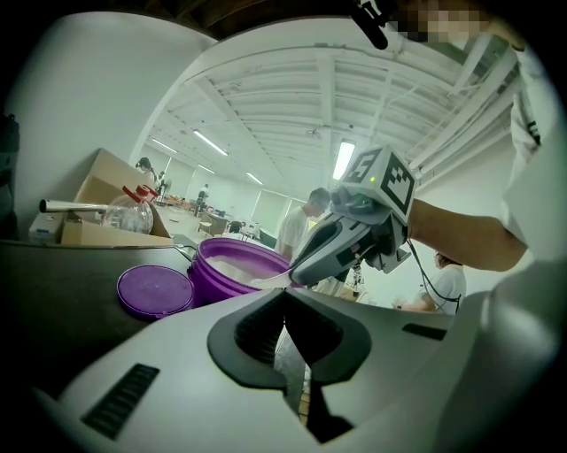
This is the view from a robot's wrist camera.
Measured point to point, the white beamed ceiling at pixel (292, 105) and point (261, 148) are one hundred seventy-one centimetres apart.
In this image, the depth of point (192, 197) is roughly four hundred sixty-two centimetres.
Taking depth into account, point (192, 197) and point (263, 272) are five hundred sixty-six centimetres apart.
